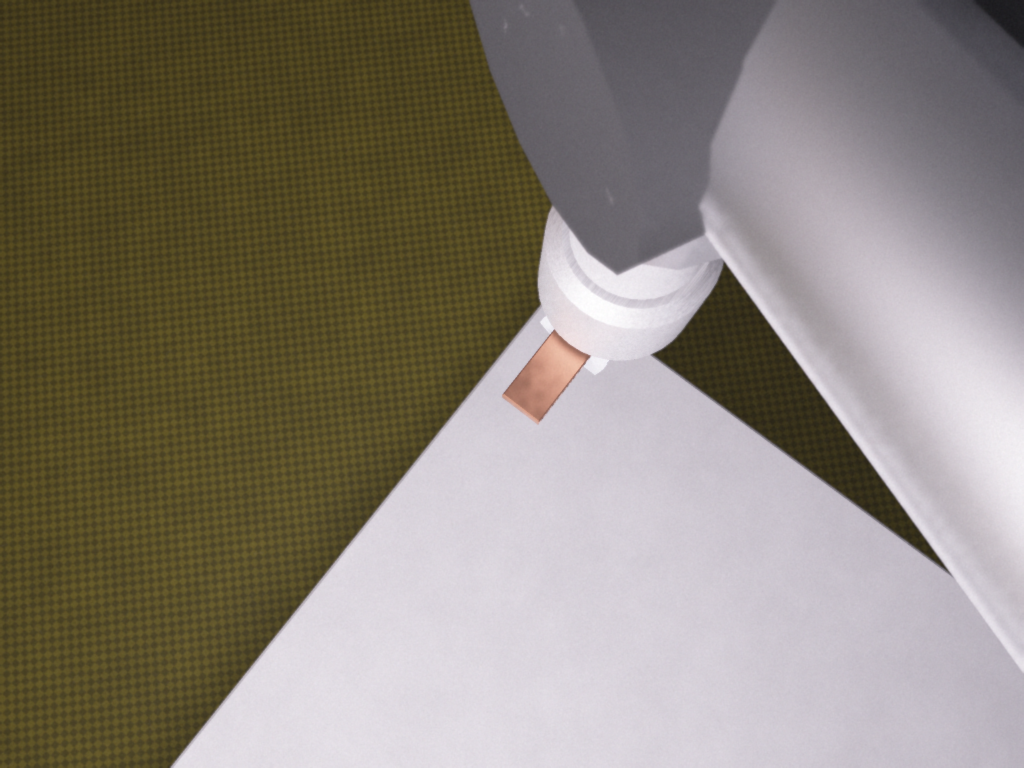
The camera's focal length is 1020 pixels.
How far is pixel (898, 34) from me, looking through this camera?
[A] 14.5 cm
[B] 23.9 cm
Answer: [A]
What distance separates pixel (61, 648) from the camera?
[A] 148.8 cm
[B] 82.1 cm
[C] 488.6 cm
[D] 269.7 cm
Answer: [A]
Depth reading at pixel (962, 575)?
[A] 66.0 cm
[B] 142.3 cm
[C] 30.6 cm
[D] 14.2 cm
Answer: [D]
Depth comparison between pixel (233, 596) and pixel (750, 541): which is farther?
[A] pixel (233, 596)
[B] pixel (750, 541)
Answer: [A]
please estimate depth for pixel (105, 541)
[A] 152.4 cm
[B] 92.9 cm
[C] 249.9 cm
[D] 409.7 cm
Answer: [A]
